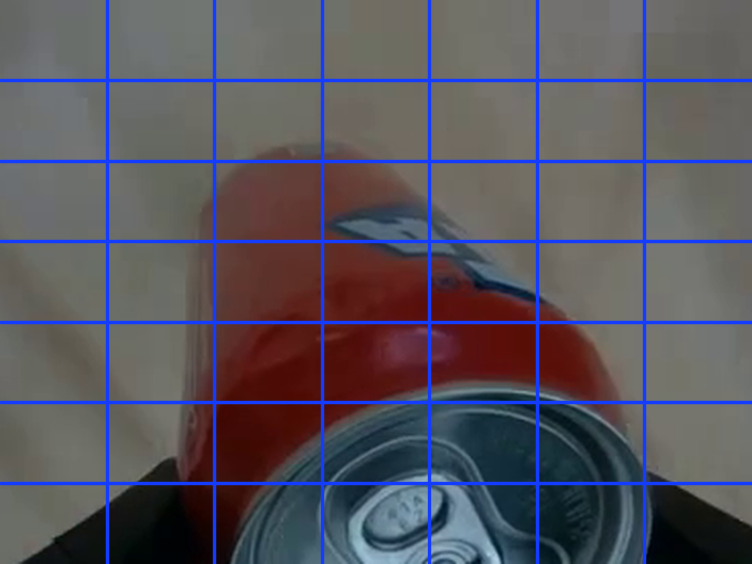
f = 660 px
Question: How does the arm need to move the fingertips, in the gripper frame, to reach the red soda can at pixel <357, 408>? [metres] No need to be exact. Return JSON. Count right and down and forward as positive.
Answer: {"right_m": -0.01, "down_m": -0.03, "forward_m": -0.04}

